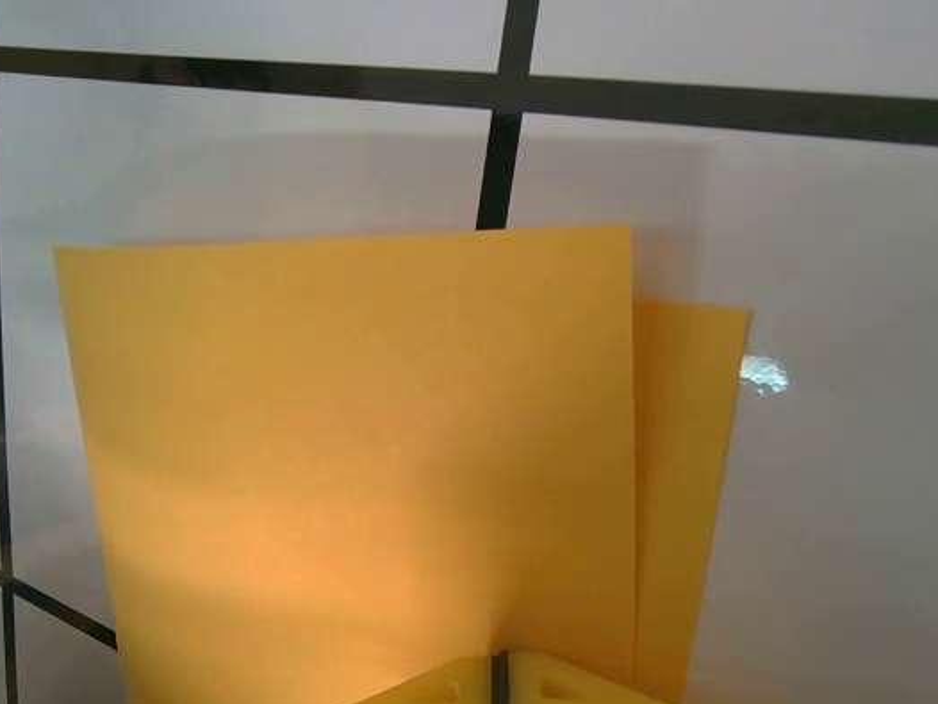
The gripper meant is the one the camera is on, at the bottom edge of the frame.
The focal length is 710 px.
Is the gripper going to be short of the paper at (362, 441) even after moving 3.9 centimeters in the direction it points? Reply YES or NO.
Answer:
NO.
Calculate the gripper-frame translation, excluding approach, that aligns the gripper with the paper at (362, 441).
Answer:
2 centimeters to the left; 3 centimeters up.
